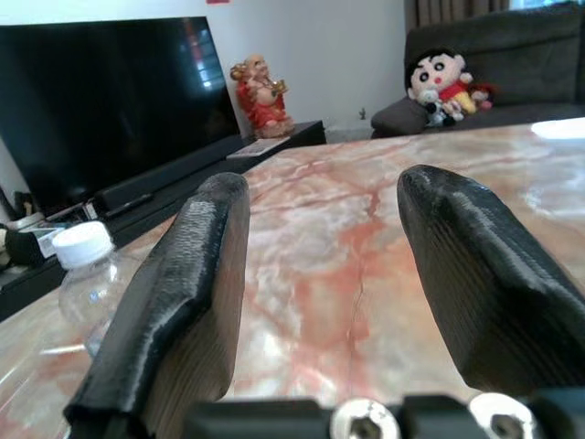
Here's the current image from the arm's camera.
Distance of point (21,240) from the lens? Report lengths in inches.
40.3 in
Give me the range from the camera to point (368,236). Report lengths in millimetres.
387 mm
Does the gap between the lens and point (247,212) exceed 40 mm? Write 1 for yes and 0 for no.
1
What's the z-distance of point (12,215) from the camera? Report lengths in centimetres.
126.8 cm
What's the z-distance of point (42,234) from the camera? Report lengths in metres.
1.069 m
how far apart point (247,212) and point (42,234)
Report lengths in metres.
1.215 m
